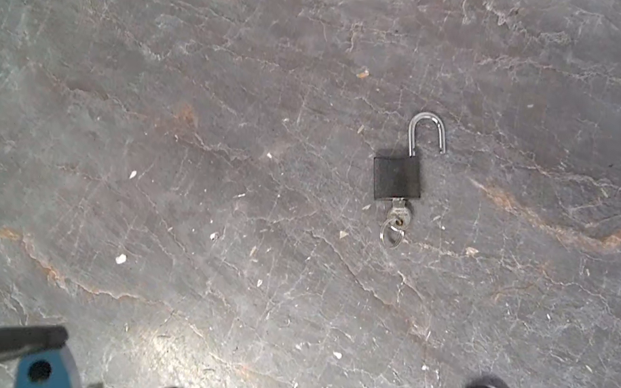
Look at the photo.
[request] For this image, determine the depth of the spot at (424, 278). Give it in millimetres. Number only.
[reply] 315
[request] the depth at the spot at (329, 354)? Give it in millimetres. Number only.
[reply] 319
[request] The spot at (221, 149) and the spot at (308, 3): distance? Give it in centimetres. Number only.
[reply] 12.7
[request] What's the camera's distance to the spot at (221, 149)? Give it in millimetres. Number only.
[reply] 347
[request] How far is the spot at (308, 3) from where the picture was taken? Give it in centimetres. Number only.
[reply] 34.9
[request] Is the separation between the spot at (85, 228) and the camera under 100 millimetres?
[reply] no
